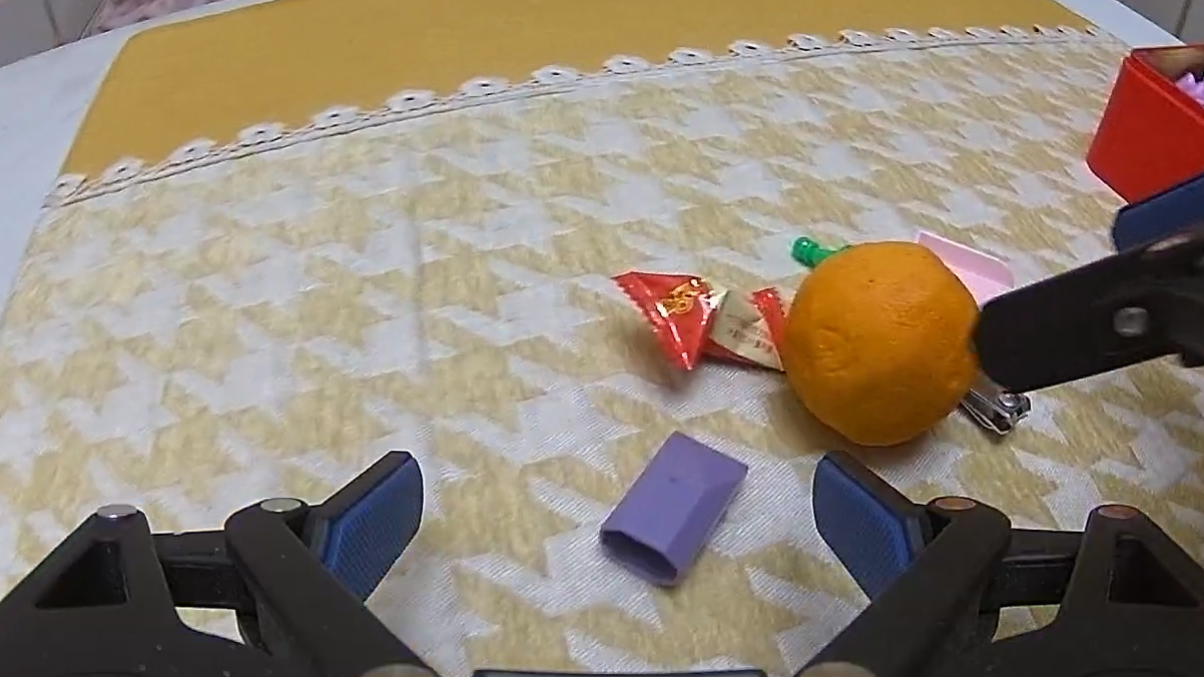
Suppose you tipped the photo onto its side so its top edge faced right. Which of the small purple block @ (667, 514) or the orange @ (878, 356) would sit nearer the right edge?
the orange
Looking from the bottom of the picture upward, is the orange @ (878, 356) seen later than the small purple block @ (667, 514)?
yes
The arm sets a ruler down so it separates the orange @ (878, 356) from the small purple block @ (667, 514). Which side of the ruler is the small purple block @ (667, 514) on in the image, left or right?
left
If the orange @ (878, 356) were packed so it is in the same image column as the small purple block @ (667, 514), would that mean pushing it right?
no
